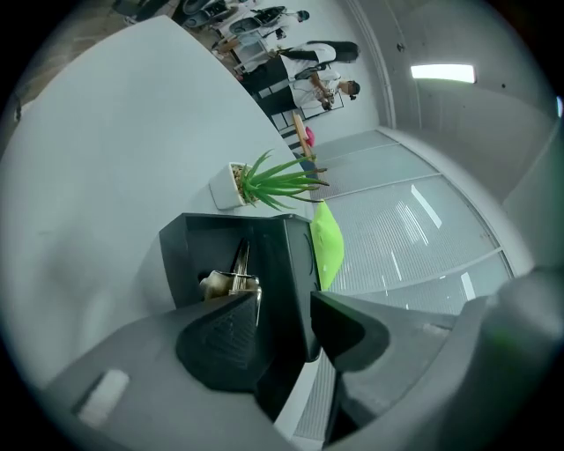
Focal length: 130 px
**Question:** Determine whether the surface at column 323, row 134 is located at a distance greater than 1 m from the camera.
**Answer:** Yep.

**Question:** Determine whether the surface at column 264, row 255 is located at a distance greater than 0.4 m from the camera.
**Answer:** Nope.

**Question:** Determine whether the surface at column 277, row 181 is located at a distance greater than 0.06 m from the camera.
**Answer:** Yep.

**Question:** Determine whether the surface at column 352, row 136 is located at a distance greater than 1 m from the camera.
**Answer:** Yep.

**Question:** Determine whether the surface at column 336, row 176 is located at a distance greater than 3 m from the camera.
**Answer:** Nope.

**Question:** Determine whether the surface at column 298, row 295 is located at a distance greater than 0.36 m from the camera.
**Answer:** Nope.

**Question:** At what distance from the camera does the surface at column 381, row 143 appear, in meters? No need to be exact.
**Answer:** Approximately 1.7 m.

